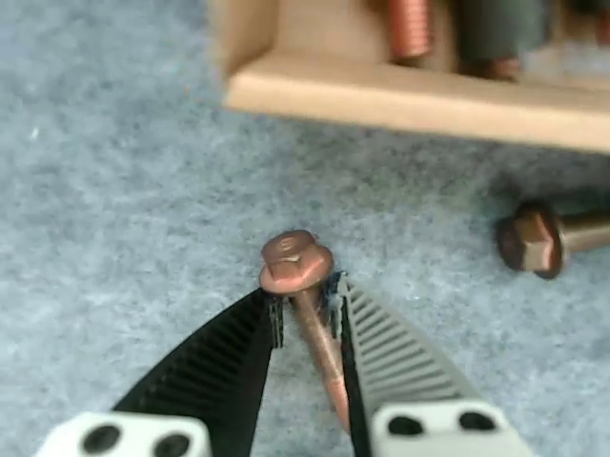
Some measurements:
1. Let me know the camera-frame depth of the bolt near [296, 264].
111 mm
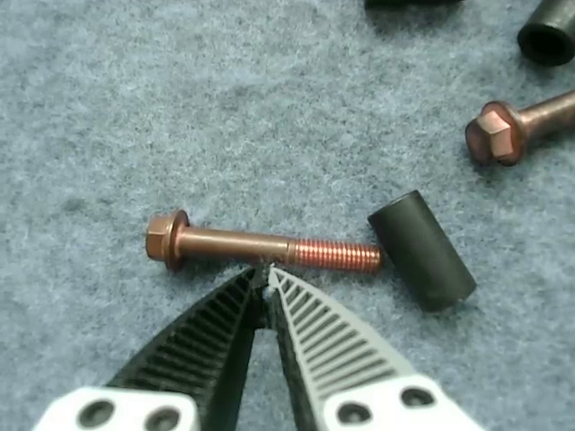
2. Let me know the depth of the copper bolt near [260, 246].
129 mm
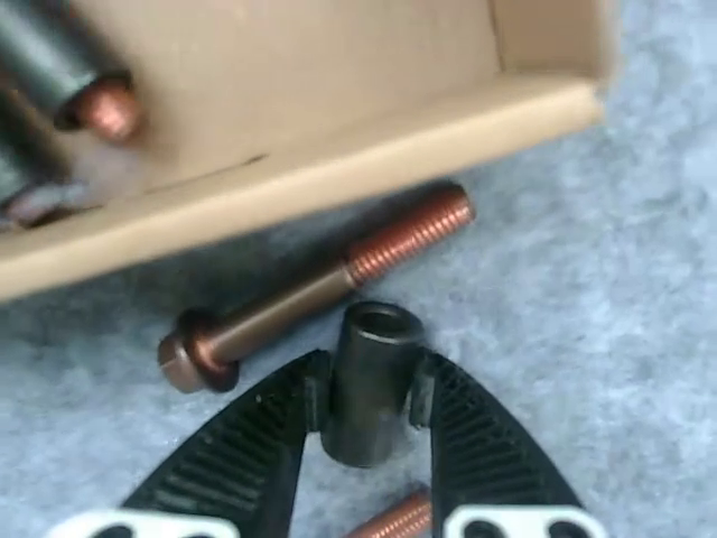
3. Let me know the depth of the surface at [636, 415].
122 mm
